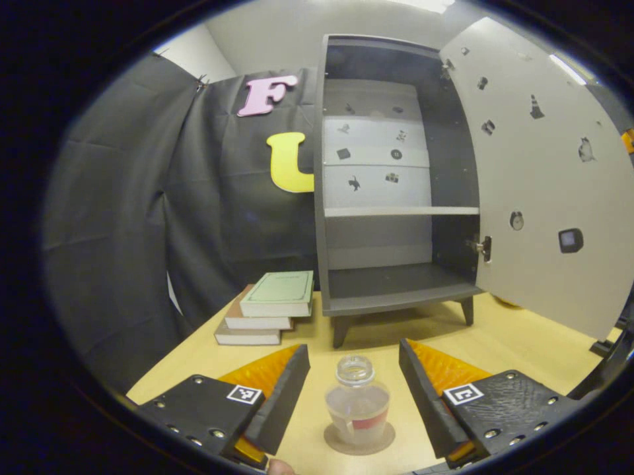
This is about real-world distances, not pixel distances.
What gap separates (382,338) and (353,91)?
96.9cm

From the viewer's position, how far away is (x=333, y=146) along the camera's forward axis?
659mm

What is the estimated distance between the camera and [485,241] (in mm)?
355

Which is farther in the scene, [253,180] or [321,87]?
[253,180]

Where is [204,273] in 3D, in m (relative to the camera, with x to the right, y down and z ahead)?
(-0.526, 0.180, 0.861)

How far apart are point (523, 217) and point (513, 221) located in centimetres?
3.1

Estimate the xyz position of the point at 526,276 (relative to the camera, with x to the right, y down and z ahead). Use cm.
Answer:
(36.9, 8.1, 23.0)

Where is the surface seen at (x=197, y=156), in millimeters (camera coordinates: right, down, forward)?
(-607, -442, 846)

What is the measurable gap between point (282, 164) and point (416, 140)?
21.73 inches

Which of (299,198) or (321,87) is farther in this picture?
(299,198)

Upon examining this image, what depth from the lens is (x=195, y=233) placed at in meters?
0.859

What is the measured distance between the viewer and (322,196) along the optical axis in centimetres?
36.7

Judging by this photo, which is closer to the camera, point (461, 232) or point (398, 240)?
point (461, 232)

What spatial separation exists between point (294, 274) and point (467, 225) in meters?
0.566

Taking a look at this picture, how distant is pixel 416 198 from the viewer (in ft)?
2.163

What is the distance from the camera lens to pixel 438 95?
17.83 inches

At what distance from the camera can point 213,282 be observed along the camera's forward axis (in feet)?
2.846

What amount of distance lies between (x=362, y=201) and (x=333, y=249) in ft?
0.663

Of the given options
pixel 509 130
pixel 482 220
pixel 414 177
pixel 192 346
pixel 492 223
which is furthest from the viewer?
pixel 414 177

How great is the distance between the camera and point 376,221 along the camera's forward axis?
0.660m

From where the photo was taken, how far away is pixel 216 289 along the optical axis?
87.0 cm

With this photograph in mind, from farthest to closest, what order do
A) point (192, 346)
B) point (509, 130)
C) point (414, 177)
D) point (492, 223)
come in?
1. point (414, 177)
2. point (192, 346)
3. point (492, 223)
4. point (509, 130)

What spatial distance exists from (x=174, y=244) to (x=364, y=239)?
84.3 centimetres
